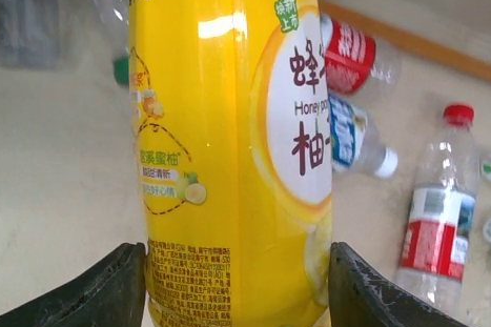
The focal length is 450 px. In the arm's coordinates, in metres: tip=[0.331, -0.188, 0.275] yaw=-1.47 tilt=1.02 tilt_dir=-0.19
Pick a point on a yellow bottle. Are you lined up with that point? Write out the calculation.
Yellow bottle: at (228, 85)
Where the gripper would land if lowered vertically: (239, 250)
Offset right in the picture ≈ -0.018 m
Offset up in the picture ≈ 0.043 m
Picture right, in the arm's axes = (cos(yaw), sin(yaw)) = (cos(-1.47), sin(-1.47)) = (0.101, -0.995)
Picture up, in the arm's axes = (-sin(yaw), cos(yaw)) = (0.995, 0.101)
Move = offset right × picture right + offset up × picture up = -0.018 × (0.101, -0.995) + 0.043 × (0.995, 0.101) = (0.041, 0.022) m
New position = tip + move = (0.331, -0.188) + (0.041, 0.022) = (0.372, -0.166) m
Distance to move = √(0.041² + 0.022²) = 0.047 m
Lined up (within 0.02 m)? 0.047 ≥ 0.02, so no
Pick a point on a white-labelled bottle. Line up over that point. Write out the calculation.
White-labelled bottle: at (362, 154)
Where the gripper would land if lowered vertically: (239, 250)
Offset right in the picture ≈ 0.200 m
Offset up in the picture ≈ 0.075 m
Picture right, in the arm's axes = (cos(yaw), sin(yaw)) = (cos(-1.47), sin(-1.47)) = (0.101, -0.995)
Picture up, in the arm's axes = (-sin(yaw), cos(yaw)) = (0.995, 0.101)
Move = offset right × picture right + offset up × picture up = 0.200 × (0.101, -0.995) + 0.075 × (0.995, 0.101) = (0.095, -0.191) m
New position = tip + move = (0.331, -0.188) + (0.095, -0.191) = (0.426, -0.379) m
Distance to move = √(0.095² + (-0.191)²) = 0.213 m
Lined up to begin with (within 0.02 m)? 0.213 ≥ 0.02, so no
